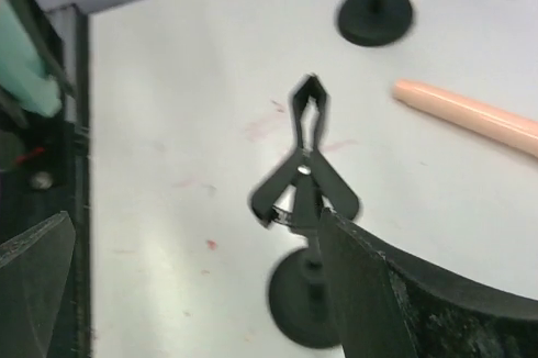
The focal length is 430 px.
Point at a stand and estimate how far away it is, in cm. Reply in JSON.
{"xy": [299, 297], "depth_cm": 46.3}
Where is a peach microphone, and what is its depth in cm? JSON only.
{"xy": [535, 137], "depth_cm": 46.4}
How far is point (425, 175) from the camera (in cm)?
50.8
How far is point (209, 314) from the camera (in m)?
0.490
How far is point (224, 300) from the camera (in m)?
0.494
